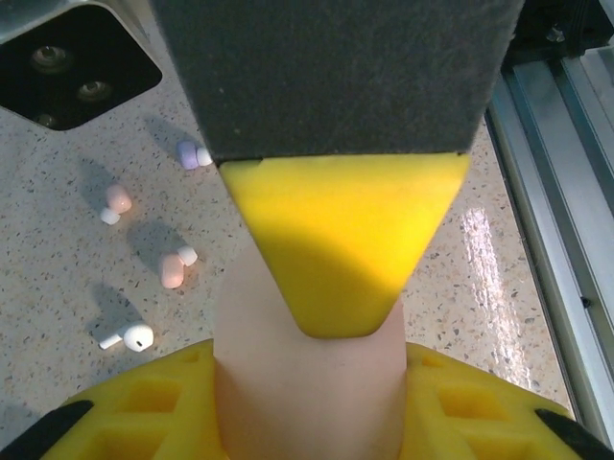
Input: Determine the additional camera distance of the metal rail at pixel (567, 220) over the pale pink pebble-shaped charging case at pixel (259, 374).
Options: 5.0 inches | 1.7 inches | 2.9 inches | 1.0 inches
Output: 5.0 inches
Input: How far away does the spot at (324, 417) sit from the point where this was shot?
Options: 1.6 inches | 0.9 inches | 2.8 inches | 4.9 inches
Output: 2.8 inches
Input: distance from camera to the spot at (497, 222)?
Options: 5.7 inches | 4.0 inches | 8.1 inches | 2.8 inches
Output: 8.1 inches
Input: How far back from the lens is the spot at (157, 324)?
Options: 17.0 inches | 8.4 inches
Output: 8.4 inches
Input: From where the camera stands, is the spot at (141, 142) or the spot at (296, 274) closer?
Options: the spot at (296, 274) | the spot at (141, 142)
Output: the spot at (296, 274)
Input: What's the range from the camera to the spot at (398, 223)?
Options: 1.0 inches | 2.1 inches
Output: 2.1 inches
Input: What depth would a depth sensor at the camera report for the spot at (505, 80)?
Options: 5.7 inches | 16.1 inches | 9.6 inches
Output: 9.6 inches
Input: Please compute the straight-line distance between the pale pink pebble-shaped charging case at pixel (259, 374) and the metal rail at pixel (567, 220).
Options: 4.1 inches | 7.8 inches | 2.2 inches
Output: 7.8 inches
